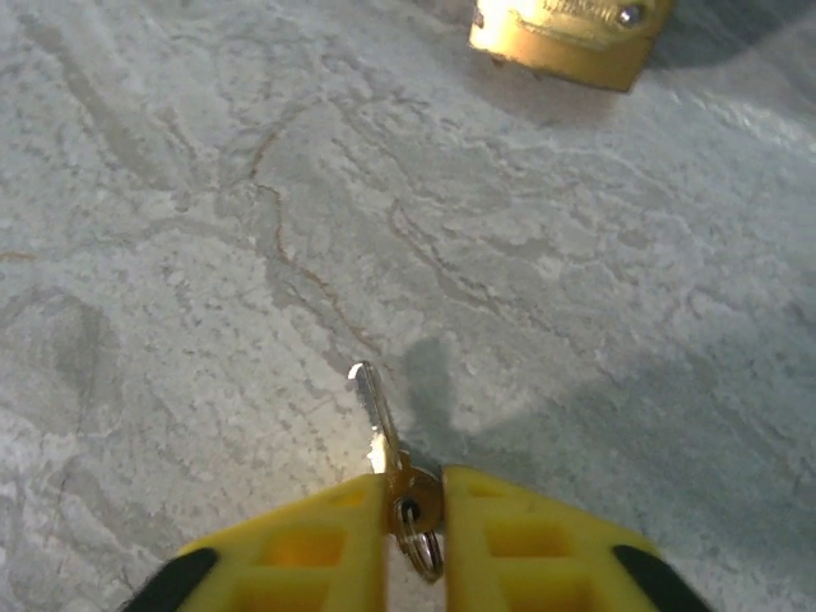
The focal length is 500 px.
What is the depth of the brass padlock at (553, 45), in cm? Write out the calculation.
Real size: about 2.9 cm
Edges: (472, 45), (652, 45)
Size in the image = 652 - 472 = 180 px
Depth = focal length * real size / size in the image = 500 * 2.9 / 180 = 8.1 cm
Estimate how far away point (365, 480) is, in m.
0.085
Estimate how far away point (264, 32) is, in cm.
9.7
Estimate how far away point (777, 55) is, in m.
0.090
